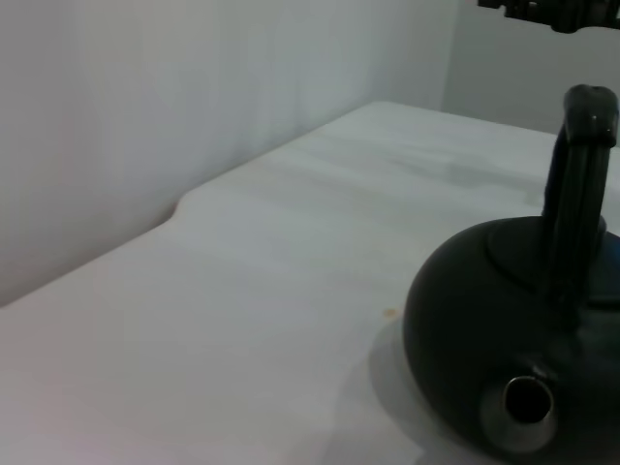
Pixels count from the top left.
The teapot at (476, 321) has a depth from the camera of 10 inches.
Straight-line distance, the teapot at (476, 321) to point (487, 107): 26 inches.
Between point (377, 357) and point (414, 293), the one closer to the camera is point (414, 293).
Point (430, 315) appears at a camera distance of 11 inches.
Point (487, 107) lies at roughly 33 inches from the camera.
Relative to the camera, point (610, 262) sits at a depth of 10 inches.
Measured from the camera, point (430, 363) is 10 inches away.
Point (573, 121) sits 9 inches from the camera.
